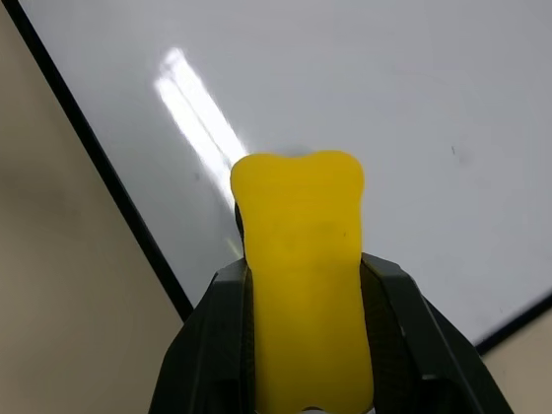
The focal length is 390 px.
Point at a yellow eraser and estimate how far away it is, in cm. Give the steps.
Location: (302, 286)
Edge pixels: (296, 157), (307, 409)
Apparent span = sqrt((307 - 296)^2 + (409 - 157)^2) = 252 px
Actual span: about 6.1 cm
Distance from the camera = focal length * actual span / apparent span = 390 * 6.1 / 252 = 9.4 cm
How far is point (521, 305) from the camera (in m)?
0.113
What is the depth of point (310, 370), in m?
0.085
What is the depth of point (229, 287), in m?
0.080
